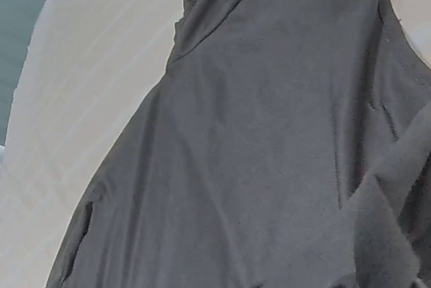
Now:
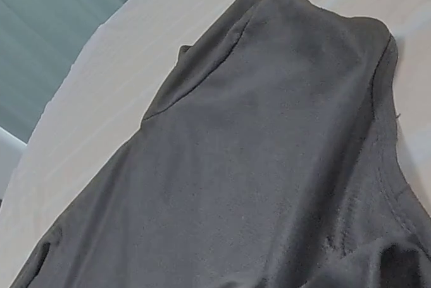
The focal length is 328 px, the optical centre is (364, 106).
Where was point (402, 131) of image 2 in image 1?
[404, 29]
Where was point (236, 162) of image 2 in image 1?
[281, 73]
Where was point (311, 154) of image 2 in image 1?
[347, 52]
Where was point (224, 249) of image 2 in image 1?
[291, 133]
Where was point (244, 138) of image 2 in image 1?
[283, 55]
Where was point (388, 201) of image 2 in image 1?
[406, 71]
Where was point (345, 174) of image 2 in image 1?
[374, 61]
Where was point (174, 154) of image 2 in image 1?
[216, 83]
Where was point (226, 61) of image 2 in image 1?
[242, 1]
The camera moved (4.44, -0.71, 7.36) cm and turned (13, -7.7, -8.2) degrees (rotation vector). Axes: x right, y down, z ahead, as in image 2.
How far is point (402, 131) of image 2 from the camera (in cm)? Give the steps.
In image 1: (404, 29)
Lens distortion: small
With the camera's turn undone = (404, 29) rotated by (-13, 7.7, 8.2) degrees = (454, 113)
Parallax in x = 454 - 402 = 52 px
Pixels from centre = 454 - 364 = 90 px
Depth = (focal length · move right - pixels from centre · move ahead) / parallax = (328 · 4.44 - 90 · 7.36) / 52 = (1456.32 - 662.4) / 52 = 793.92 / 52 = 15.3 cm
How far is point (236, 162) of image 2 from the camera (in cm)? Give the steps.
In image 1: (281, 73)
Lens distortion: too large to triangulate
Depth ≈ 18.2 cm
